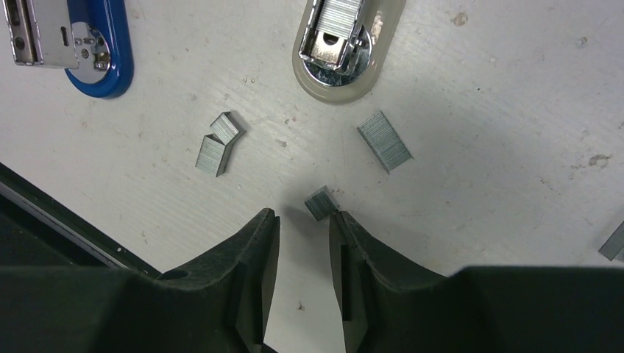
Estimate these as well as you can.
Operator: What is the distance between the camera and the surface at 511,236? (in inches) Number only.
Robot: 5.5
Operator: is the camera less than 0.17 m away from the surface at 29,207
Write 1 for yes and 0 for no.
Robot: 0
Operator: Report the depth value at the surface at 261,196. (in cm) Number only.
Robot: 16.3
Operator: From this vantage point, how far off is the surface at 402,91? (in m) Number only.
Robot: 0.134
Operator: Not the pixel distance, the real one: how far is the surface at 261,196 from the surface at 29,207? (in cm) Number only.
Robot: 17.5
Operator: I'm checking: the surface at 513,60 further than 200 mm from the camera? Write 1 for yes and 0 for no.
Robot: 0
